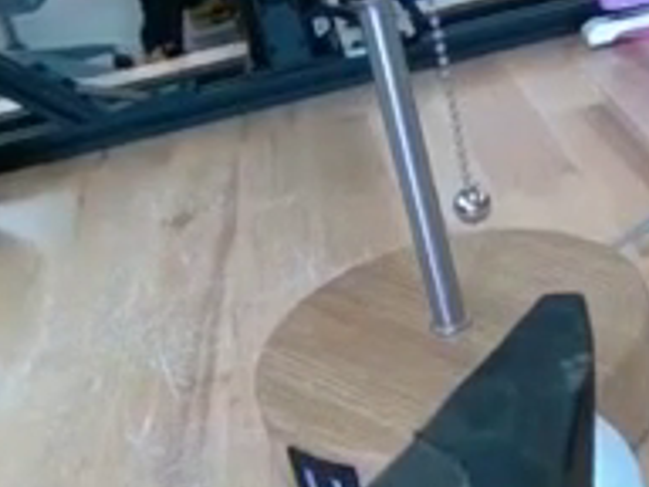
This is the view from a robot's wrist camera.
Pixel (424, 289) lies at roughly 36.9 cm from the camera.
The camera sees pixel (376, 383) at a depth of 36.3 cm.
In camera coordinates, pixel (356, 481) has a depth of 33.4 cm.
